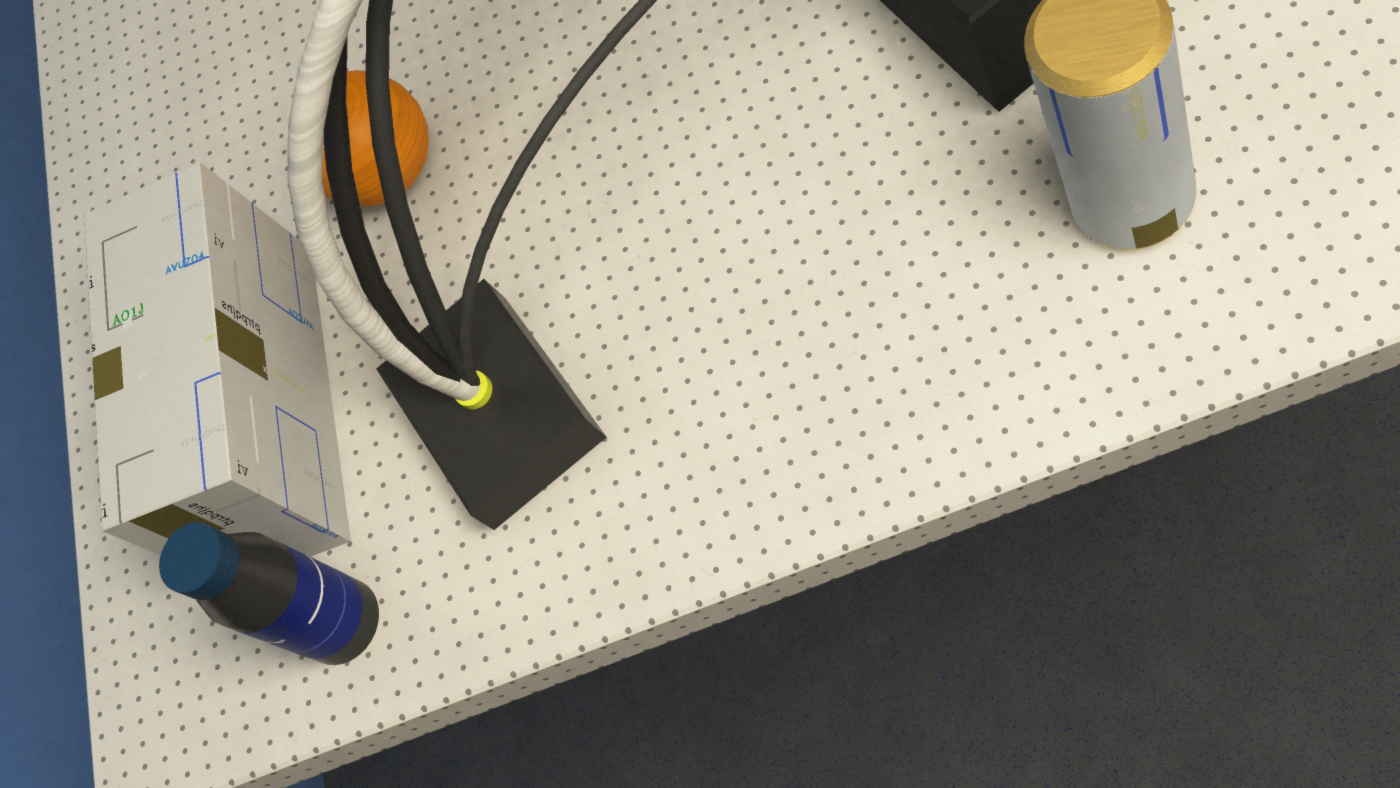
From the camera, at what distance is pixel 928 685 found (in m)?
1.432

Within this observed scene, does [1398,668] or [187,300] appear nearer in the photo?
[187,300]

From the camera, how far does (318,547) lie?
0.754 meters

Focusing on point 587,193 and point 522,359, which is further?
point 587,193

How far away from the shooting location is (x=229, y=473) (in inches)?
26.54

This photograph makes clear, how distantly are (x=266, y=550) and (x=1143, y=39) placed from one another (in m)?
0.410

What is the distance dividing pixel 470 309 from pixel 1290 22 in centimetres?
38.2

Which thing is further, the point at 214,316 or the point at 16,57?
the point at 16,57

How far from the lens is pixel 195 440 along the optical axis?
68.7cm

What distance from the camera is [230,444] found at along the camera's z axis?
0.683 metres

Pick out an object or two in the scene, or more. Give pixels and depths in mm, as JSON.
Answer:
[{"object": "can", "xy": [1115, 116], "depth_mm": 571}]

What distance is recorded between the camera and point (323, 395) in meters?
0.785

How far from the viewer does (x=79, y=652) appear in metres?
1.328

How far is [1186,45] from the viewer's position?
69.8 cm

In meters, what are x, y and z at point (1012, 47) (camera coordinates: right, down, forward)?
(0.138, -0.153, 0.685)

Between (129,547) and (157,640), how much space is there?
5.7 centimetres

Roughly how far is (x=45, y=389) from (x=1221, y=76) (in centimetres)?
112.0

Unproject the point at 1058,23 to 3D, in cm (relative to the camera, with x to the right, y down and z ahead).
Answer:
(13.1, -13.6, 57.0)
